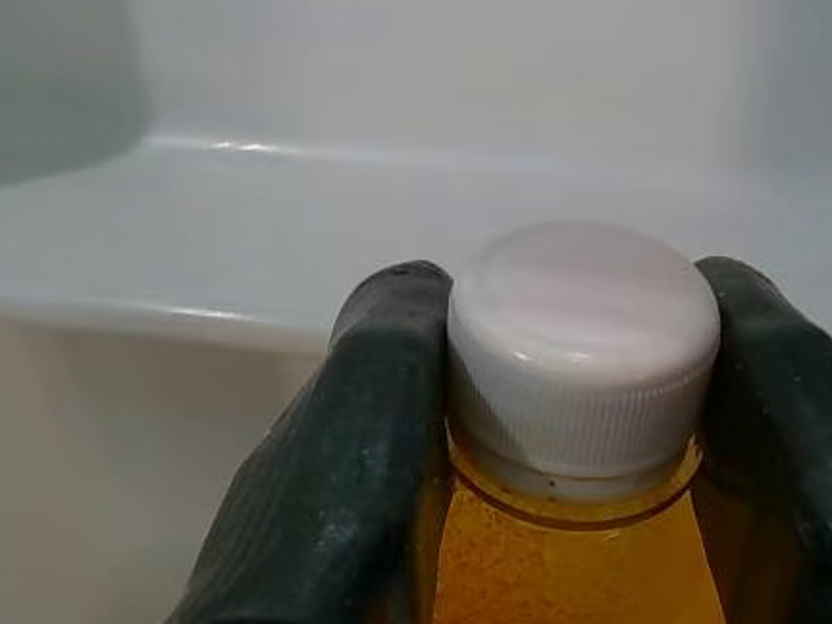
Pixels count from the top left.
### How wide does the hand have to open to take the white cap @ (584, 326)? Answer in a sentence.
The white cap @ (584, 326) is approximately 2.5 cm in width.

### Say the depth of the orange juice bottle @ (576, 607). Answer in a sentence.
The range from the camera to the orange juice bottle @ (576, 607) is 8.8 cm.

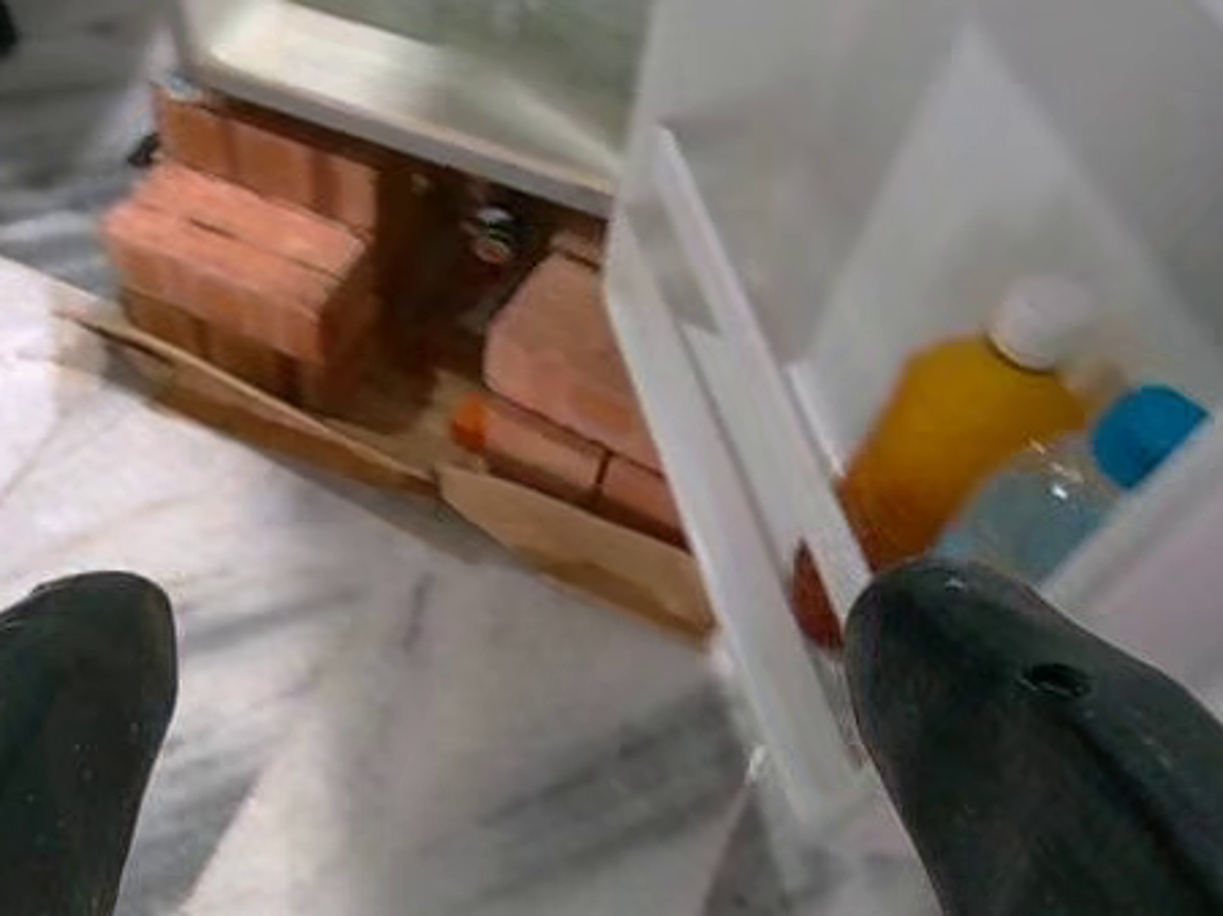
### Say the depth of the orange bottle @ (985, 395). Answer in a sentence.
The range from the camera to the orange bottle @ (985, 395) is 37.7 cm.

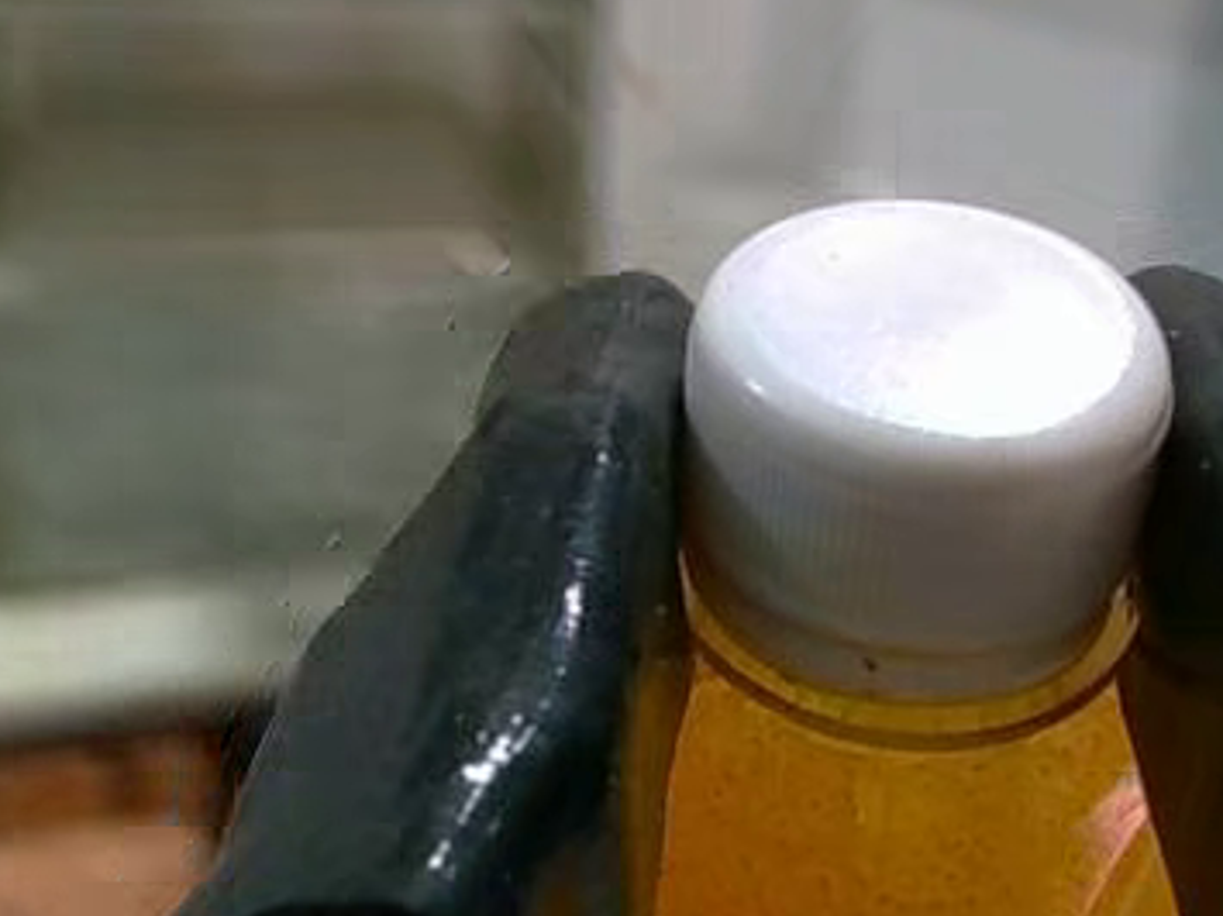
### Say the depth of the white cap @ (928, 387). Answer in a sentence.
The range from the camera to the white cap @ (928, 387) is 7.6 cm.

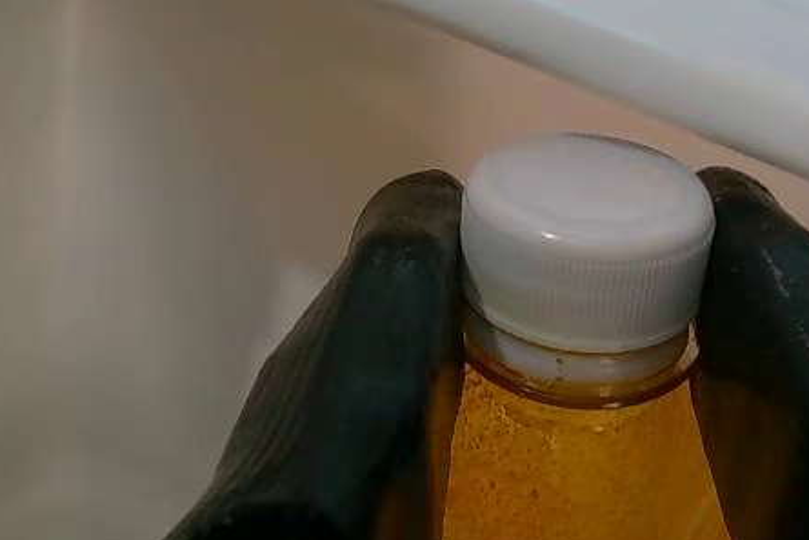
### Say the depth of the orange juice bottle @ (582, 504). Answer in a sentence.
The range from the camera to the orange juice bottle @ (582, 504) is 8.3 cm.

